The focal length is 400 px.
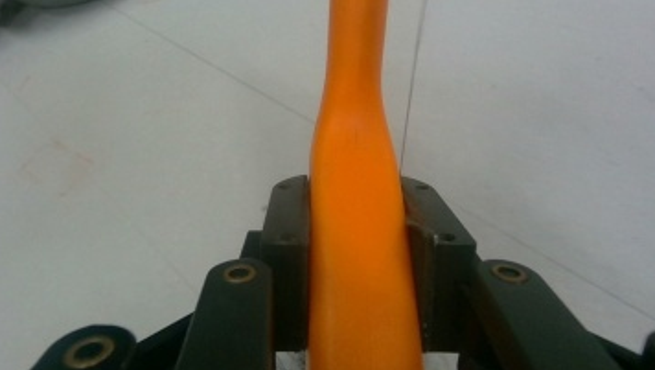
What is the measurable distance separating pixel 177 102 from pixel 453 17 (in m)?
0.156

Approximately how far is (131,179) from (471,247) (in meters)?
0.178

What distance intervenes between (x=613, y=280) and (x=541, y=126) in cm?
6.6

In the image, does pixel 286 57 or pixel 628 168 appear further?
pixel 286 57

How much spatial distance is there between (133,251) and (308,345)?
0.430 ft

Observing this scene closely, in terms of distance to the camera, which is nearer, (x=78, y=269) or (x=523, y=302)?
(x=523, y=302)

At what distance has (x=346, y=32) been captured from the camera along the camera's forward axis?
104 mm

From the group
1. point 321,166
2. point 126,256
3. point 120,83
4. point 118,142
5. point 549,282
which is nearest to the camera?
point 321,166

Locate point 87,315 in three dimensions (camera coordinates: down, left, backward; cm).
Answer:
(5.6, 10.3, -16.6)

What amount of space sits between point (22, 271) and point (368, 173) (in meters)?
0.185

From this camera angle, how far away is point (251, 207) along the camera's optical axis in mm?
177

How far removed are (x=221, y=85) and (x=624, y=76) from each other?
191mm

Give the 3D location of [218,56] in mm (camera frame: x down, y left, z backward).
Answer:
(-76, 65, -234)

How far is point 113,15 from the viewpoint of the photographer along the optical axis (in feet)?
0.922

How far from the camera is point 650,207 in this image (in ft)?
0.473

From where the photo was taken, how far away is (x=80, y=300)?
0.560ft

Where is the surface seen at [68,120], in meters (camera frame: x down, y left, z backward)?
(-0.039, 0.155, -0.233)

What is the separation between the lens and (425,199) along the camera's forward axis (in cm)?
9.4

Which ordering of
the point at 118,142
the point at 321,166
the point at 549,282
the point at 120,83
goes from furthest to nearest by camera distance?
the point at 120,83, the point at 118,142, the point at 549,282, the point at 321,166

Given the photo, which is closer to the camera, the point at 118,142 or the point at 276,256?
the point at 276,256

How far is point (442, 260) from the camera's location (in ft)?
0.247

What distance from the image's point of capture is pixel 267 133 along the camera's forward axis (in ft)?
0.646

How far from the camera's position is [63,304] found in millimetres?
171
